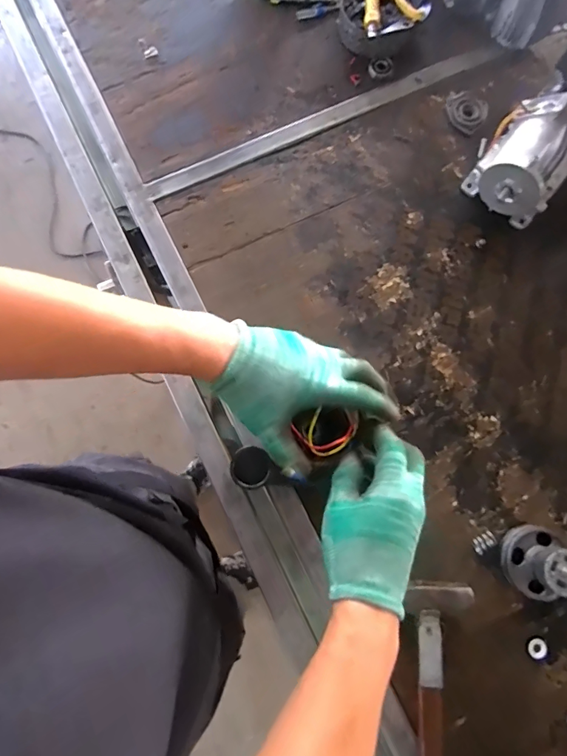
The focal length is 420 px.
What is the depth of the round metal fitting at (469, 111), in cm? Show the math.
Opposite edges: (448, 96), (482, 124)
True size ≈ 7.4 cm
Size in pixels = √((482 − 448)² + (124 − 96)²) = 44 px
Depth = focal length × true size ÷ size in pixels = 420 × 7.4 ÷ 44 = 70.6 cm
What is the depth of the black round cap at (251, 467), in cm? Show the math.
Opposite edges: (251, 445), (251, 489)
True size ≈ 5.7 cm
Size in pixels = 489 − 445 = 44 px
Depth = focal length × true size ÷ size in pixels = 420 × 5.7 ÷ 44 = 54.4 cm
